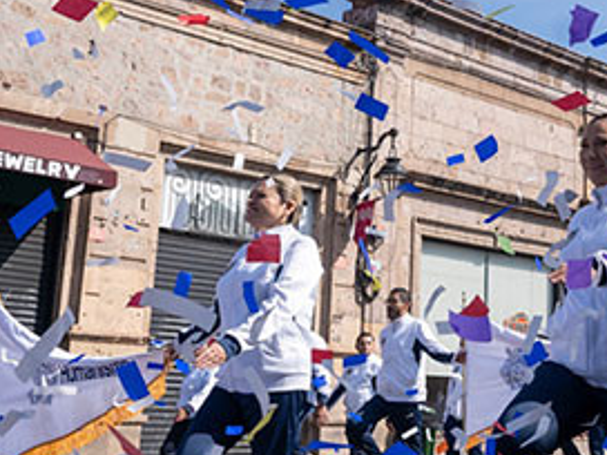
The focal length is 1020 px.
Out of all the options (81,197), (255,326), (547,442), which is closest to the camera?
(547,442)

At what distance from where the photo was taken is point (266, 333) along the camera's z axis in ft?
14.2

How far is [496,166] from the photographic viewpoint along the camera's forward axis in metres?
17.6

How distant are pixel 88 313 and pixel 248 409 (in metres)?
9.21

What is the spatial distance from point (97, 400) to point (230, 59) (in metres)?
6.80

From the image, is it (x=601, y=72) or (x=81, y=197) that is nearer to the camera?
(x=81, y=197)

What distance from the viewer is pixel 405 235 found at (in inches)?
636

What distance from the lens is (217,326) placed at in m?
4.56

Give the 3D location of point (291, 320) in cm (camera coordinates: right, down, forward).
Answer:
(-4, 39, 444)

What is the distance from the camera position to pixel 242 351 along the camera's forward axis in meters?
4.25

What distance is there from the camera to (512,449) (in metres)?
3.26

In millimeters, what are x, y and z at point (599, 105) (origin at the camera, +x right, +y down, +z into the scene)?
(5849, -2410, 19568)

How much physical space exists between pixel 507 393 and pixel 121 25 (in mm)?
6916

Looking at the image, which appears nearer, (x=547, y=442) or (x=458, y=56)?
(x=547, y=442)

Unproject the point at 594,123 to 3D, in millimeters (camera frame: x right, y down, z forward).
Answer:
(1091, -389, 3708)

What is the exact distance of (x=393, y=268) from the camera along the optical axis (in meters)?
16.0

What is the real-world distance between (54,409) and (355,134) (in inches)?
319

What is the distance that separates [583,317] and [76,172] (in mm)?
9482

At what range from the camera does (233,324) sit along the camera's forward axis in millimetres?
4426

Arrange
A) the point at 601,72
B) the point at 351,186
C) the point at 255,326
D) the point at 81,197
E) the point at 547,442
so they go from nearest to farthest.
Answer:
the point at 547,442
the point at 255,326
the point at 81,197
the point at 351,186
the point at 601,72

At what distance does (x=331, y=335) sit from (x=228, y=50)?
14.3 feet

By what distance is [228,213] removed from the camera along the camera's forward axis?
48.2ft

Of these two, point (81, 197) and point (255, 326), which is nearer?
point (255, 326)
